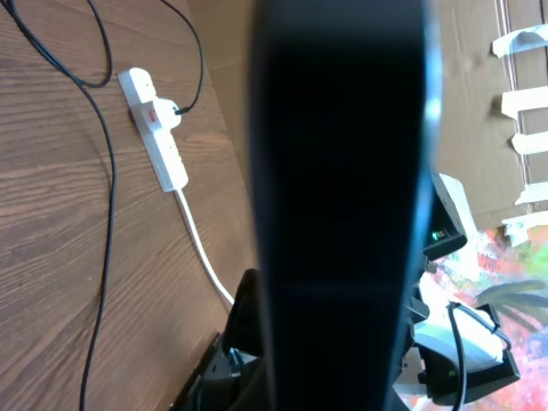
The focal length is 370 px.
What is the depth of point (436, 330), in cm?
35.8
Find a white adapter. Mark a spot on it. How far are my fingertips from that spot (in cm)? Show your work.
Where the fingertips would meet: pixel (326, 337), depth ~ 9.5 cm
White adapter: pixel (158, 119), depth ~ 58.2 cm
Forward = object depth - fingertip depth = 58.2 - 9.5 = 48.7 cm
Right of the fingertips ~ -26.9 cm
Down from the fingertips ~ -17.1 cm
Total distance = sqrt(forward**2 + right**2 + down**2) = sqrt(48.7**2 + (-26.9)**2 + (-17.1)**2) = 58.2 cm
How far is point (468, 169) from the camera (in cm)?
99.2
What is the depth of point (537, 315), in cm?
111.4
